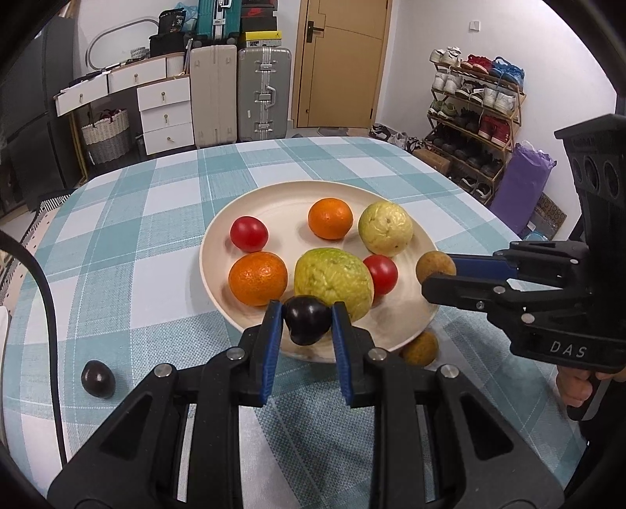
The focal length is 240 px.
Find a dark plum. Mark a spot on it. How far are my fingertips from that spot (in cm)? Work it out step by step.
Where the fingertips would meet: at (306, 308), depth: about 13.1 cm
Dark plum: at (306, 319), depth: about 11.5 cm
Forward = object depth - fingertip depth = 11.5 - 13.1 = -1.6 cm
Right of the fingertips: about 0.0 cm
Down from the fingertips: about 0.2 cm
Distance = sqrt(forward^2 + right^2 + down^2) = sqrt((-1.6)^2 + 0.0^2 + 0.2^2) = 1.6 cm
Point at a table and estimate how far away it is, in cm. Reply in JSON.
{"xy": [117, 234], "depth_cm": 23.3}
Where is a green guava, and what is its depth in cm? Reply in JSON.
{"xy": [333, 284], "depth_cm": 15.0}
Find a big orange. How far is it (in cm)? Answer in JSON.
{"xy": [258, 277], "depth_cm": 16.3}
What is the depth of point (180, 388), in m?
0.062
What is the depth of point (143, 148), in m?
1.406
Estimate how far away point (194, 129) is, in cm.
144.4
